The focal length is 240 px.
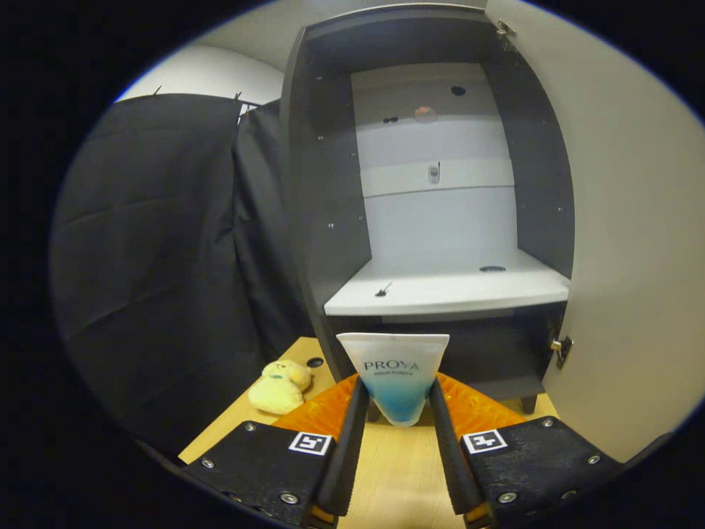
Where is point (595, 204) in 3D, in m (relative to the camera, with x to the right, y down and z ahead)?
(0.244, -0.079, 0.145)

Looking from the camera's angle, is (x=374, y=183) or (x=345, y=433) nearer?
(x=345, y=433)

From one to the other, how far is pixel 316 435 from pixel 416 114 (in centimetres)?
62.8

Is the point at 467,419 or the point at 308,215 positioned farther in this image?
the point at 308,215

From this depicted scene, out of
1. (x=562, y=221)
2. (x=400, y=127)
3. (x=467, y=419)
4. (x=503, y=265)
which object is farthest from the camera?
(x=400, y=127)

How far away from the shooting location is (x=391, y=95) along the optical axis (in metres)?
0.452

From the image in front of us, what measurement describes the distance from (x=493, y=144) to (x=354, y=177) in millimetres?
324

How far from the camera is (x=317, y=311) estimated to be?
315 mm

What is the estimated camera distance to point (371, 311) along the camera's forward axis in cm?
31.2

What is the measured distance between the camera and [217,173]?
2.796ft

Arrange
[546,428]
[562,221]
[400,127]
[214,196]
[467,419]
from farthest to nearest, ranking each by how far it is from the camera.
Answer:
[214,196]
[400,127]
[562,221]
[467,419]
[546,428]

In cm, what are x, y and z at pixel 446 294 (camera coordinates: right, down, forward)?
(12.2, 4.6, 29.4)

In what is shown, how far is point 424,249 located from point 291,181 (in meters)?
0.357

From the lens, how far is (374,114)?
1.578ft

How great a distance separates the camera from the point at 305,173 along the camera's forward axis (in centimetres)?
30.5

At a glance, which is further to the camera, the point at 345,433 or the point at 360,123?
the point at 360,123

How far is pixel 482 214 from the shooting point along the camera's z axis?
461 mm

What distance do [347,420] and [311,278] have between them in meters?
0.236

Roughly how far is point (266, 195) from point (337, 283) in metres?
0.672

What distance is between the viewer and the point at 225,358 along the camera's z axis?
30.83 inches

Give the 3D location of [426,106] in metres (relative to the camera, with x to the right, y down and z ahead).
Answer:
(0.147, -0.433, 0.434)

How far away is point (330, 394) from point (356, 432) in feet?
0.114

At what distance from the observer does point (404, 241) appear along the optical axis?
53.9 cm
